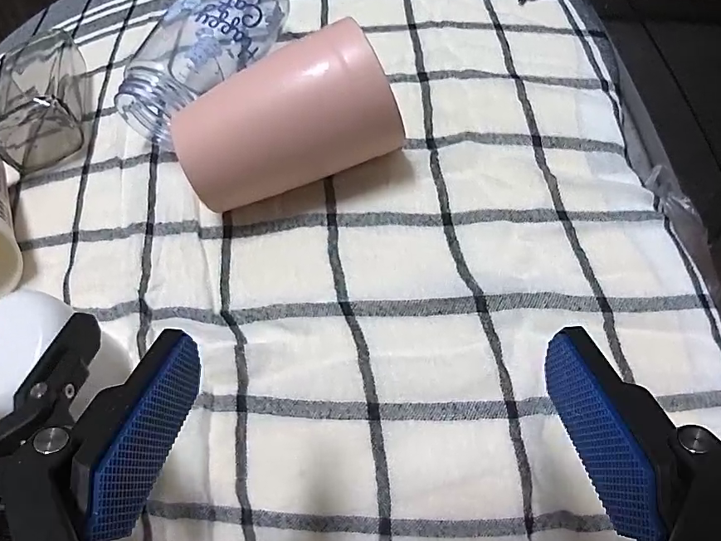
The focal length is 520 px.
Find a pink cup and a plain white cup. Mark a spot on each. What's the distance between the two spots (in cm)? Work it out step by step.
Pink cup: at (306, 112), depth ≈ 23.4 cm
Plain white cup: at (25, 322), depth ≈ 17.7 cm
Gap across the image ≈ 14.8 cm
Depth gap = 23.4 − 17.7 = 5.7 cm
Total distance = √(gap across the image² + depth gap²) = √(14.8² + 5.7²) = 15.9 cm
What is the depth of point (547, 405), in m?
0.20
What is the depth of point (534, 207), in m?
0.26
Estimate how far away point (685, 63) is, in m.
0.64
